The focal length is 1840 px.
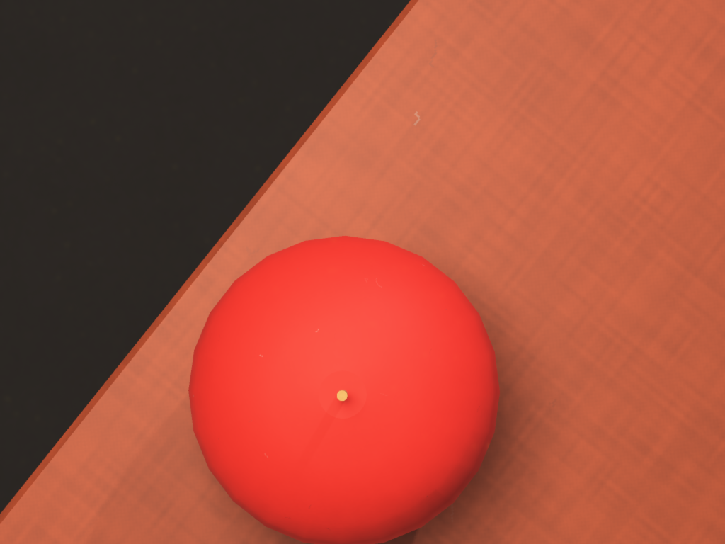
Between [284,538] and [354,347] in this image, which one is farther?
[284,538]

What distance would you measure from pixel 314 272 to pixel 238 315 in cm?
2.2

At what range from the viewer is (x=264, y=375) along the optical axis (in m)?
0.45

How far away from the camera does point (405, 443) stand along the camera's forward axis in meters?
0.45

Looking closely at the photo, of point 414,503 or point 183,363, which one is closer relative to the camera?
point 414,503

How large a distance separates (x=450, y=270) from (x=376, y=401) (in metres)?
0.09

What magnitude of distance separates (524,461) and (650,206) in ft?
0.27

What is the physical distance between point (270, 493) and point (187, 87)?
3.014 ft

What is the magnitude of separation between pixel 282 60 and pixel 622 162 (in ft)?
2.78

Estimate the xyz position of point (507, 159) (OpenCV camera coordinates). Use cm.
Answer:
(4.1, -3.2, 52.5)

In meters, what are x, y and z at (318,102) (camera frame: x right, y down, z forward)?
(-0.032, -0.124, 1.351)

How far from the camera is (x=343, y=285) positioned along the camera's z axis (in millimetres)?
456

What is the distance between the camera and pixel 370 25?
1.35 meters

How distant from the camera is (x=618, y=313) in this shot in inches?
20.60

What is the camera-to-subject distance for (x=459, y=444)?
460 mm

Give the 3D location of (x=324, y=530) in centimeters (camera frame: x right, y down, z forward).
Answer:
(-1.0, 6.5, 46.4)

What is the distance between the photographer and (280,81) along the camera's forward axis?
53.20 inches

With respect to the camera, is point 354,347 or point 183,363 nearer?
point 354,347

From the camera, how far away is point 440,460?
0.46 meters

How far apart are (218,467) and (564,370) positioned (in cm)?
11.1

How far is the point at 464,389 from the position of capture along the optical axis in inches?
18.06
